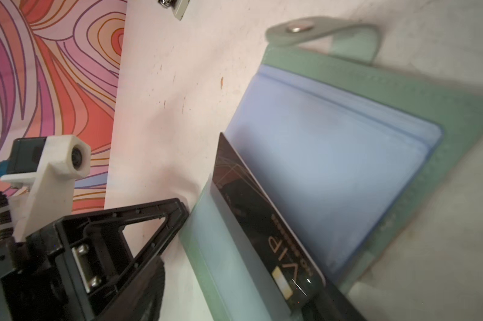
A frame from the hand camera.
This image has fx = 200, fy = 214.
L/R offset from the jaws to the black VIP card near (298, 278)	3 cm right
